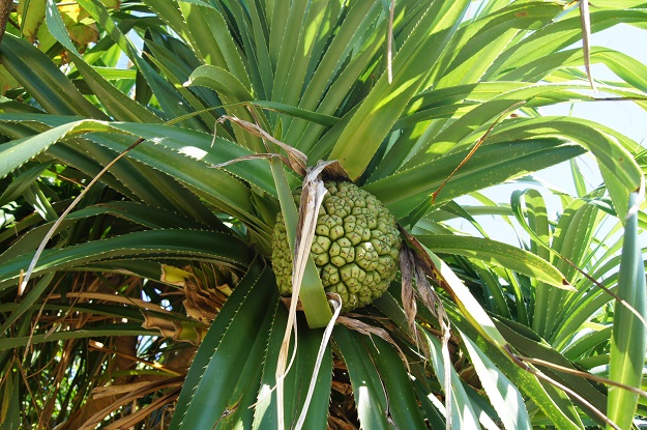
**How far away from the viewer does the round fruit seen at (x=346, y=247) sit?**
1.48 m

**What distance separates the spot at (x=323, y=246) from the camera?**
1.48 m

**Is the spot at (x=454, y=242) more than 0.92 m from where the picture was taken? Yes or no?**
Yes

**which one is more distant the spot at (x=35, y=70) or the spot at (x=620, y=367)**
The spot at (x=35, y=70)

